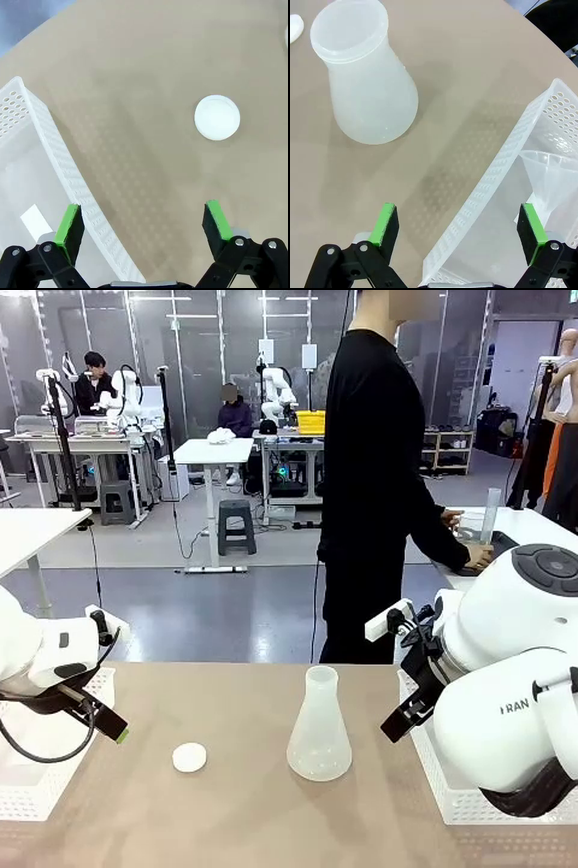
Seen from the camera, the spot at pixel (423, 244) lies at a depth of 254 mm.
Measured from the camera, the spot at pixel (511, 89) is 292 mm away.
From the camera's viewpoint, the closer of the spot at pixel (551, 86) and the spot at pixel (561, 195) is the spot at pixel (551, 86).
The spot at pixel (416, 192) is at a depth of 261 mm.
The straight-line distance between the spot at pixel (561, 195) and the spot at pixel (423, 244) is 218 mm.
